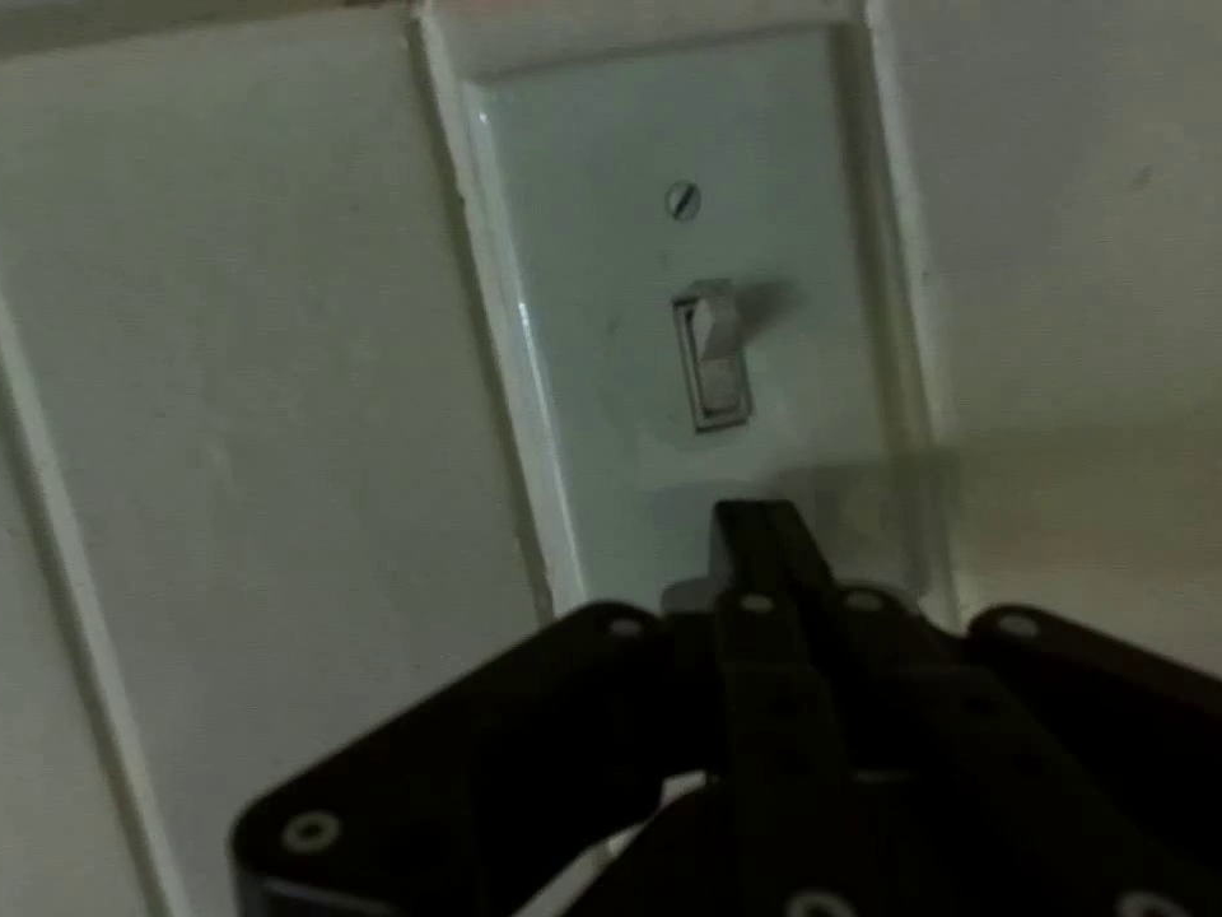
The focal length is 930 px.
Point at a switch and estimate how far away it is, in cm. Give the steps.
Pixel: (717, 358)
Edges: (701, 280), (728, 428)
Apparent span = sqrt((728 - 701)**2 + (428 - 280)**2) = 150 px
Physical span ~ 2.8 cm
Depth = focal length * physical span / apparent span = 930 * 2.8 / 150 = 17.4 cm
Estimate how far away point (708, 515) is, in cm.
17.8
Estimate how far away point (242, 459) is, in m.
0.166
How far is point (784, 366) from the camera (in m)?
0.177
